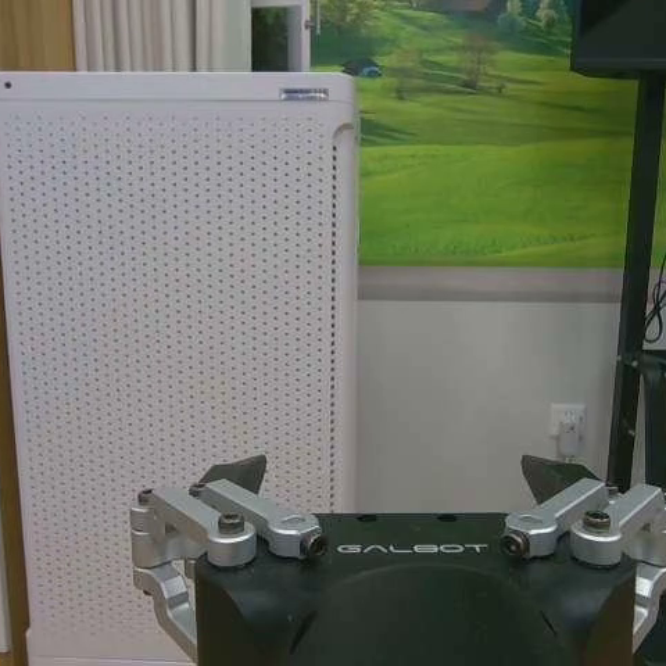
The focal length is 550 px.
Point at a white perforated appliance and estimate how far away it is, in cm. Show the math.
Position in the image: (178, 207)
Edge pixels: (11, 369), (353, 369)
Size in pixels = 353 - 11 = 342 px
Actual size ≈ 55.3 cm
Depth = focal length * actual size / size in pixels = 550 * 55.3 / 342 = 88.9 cm
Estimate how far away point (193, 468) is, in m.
0.885
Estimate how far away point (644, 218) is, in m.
1.168
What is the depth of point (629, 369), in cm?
121.0
